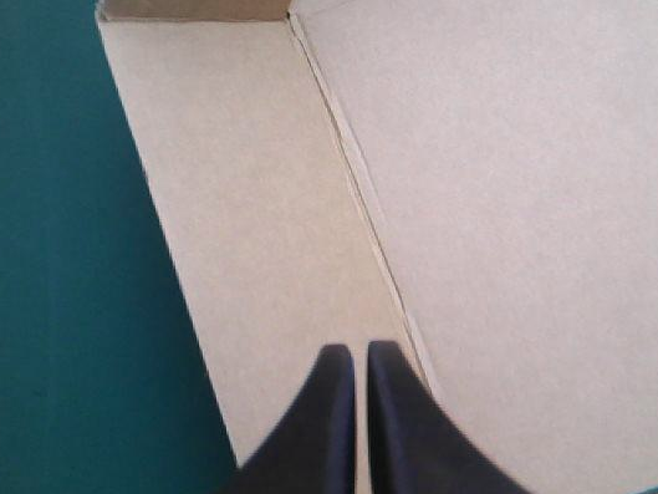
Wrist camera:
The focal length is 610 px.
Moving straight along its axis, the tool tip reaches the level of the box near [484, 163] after 19cm.
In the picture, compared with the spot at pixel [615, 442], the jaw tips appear higher.
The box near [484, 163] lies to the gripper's right.
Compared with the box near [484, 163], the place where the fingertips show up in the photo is lower.
